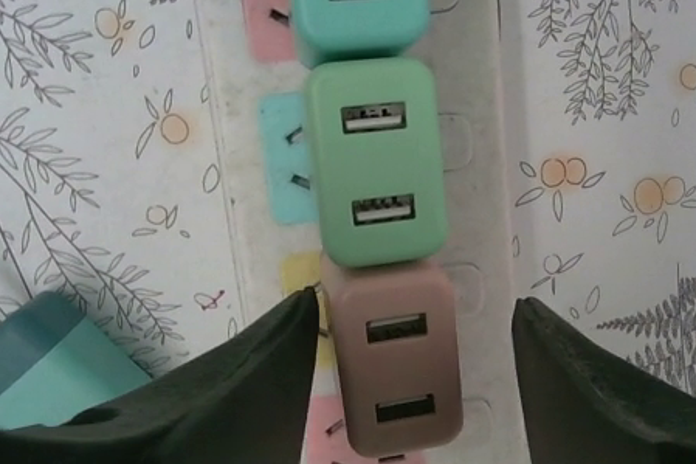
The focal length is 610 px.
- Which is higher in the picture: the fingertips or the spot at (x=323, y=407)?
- The fingertips are higher in the picture.
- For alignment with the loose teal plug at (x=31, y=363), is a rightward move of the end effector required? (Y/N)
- N
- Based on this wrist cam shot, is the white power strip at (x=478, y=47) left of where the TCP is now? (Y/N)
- N
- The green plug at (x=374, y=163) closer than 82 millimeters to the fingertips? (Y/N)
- Y
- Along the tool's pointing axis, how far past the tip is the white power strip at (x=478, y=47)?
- Approximately 6.1 centimeters.
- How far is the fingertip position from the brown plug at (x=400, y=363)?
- 2.5 centimeters in a straight line.
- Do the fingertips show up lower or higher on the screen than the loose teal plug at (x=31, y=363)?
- In the frame, the fingertips appear higher than the loose teal plug at (x=31, y=363).
